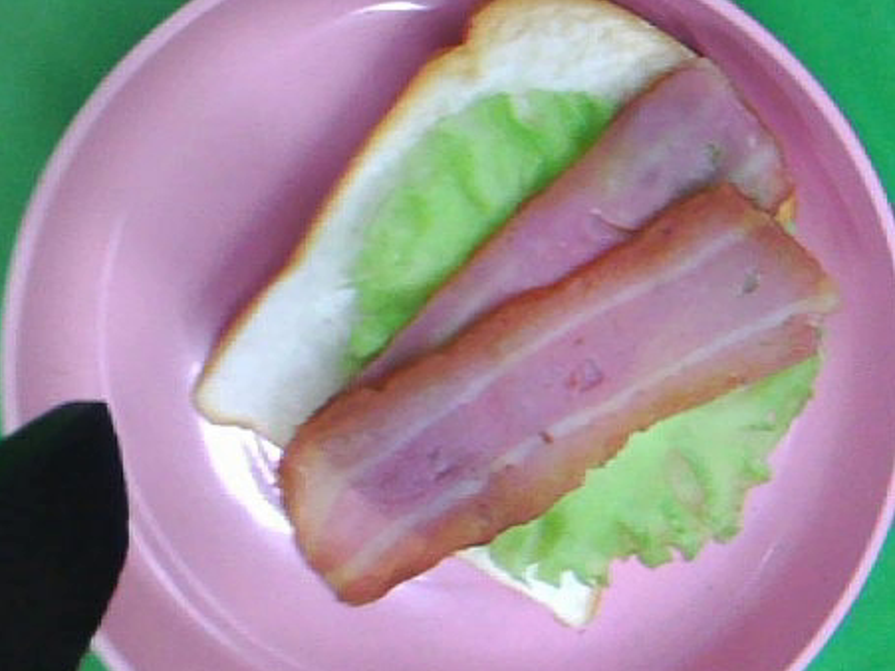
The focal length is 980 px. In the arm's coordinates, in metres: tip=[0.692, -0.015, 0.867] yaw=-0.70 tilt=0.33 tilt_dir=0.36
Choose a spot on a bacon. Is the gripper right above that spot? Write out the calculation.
Bacon: pixel (445, 453)
Spot straight below the gripper: (435, 316)
Gap right in the image: about 0.002 m
Gap up in the image: about -0.030 m
Image right, in the arm's axes = (cos(yaw), sin(yaw)) = (cos(-0.70), sin(-0.70)) = (0.765, -0.644)
Image up, in the arm's axes = (-sin(yaw), cos(yaw)) = (0.644, 0.765)
Move = gap right * image right + gap up * image up = 0.002 * (0.765, -0.644) + (-0.030) * (0.644, 0.765) = (-0.018, -0.024) m
Target = tip + move = (0.692, -0.015) + (-0.018, -0.024) = (0.674, -0.039) m
Distance to move = sqrt((-0.018)^2 + (-0.024)^2) = 0.030 m
Lined up (within 0.02 m)? 0.030 >= 0.02, so no
